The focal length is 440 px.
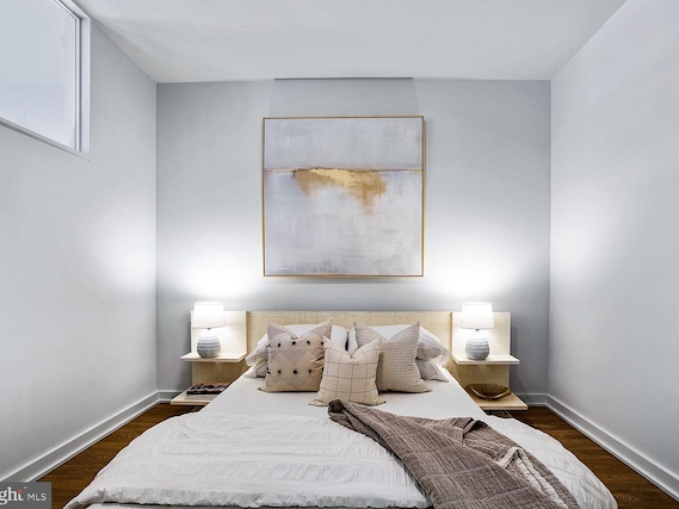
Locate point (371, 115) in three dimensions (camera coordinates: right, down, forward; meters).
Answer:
(0.27, -1.14, 3.63)

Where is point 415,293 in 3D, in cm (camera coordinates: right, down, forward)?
(62, 32, 360)

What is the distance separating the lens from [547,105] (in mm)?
3601

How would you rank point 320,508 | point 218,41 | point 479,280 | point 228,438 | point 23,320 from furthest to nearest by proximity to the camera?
point 479,280 > point 218,41 > point 23,320 > point 228,438 > point 320,508

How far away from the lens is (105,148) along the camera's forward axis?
119 inches

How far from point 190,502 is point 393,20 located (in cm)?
275

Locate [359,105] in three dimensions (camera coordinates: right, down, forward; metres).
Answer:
(0.17, -1.22, 3.63)

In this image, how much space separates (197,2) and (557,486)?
297 centimetres

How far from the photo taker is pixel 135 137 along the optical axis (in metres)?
3.41

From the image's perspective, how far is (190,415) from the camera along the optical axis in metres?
2.18

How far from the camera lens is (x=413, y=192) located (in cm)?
358

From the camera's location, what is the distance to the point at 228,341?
359 centimetres

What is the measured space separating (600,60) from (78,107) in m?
3.35

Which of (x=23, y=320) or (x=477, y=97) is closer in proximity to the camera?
(x=23, y=320)

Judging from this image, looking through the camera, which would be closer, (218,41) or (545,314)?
(218,41)

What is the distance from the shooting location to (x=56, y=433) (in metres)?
2.55

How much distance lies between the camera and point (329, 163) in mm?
3618

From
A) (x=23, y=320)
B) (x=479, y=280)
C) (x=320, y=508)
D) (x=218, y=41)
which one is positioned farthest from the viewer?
(x=479, y=280)

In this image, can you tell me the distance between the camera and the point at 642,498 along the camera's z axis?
2.16m

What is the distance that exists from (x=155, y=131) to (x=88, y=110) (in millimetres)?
922

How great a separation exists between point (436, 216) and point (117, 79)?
2564 millimetres

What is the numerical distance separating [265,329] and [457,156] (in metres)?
2.10

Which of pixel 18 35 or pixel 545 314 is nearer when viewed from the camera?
pixel 18 35
